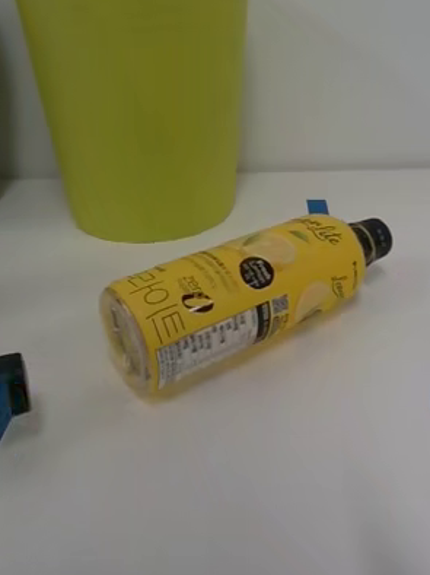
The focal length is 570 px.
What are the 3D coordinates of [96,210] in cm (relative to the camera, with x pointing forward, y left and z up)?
(48.8, 10.1, 6.6)

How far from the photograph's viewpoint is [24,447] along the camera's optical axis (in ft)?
0.984

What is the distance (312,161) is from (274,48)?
0.134m

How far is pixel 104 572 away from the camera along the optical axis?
24.2 centimetres

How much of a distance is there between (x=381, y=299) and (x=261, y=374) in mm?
117

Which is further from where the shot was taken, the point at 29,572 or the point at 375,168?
the point at 375,168

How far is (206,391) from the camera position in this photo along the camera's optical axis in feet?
1.086

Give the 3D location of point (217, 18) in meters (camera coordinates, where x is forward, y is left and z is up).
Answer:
(0.409, -0.002, 0.202)

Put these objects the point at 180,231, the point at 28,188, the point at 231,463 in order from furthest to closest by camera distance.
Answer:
the point at 28,188 → the point at 180,231 → the point at 231,463

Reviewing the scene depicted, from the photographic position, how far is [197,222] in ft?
1.640

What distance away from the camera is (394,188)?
1.905 feet

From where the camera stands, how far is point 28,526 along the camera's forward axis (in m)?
0.261

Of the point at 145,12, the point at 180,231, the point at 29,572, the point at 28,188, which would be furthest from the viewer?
the point at 28,188

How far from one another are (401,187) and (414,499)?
1.278ft

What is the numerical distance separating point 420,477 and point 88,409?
173 millimetres

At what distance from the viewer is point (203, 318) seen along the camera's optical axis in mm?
306

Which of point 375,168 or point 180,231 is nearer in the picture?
point 180,231

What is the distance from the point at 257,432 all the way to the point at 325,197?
0.324 m

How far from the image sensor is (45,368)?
353 mm

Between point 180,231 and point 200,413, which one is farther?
point 180,231

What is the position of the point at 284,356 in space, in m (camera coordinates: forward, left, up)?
(0.354, -0.043, -0.041)

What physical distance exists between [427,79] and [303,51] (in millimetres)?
137

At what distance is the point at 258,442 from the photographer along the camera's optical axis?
0.976 ft
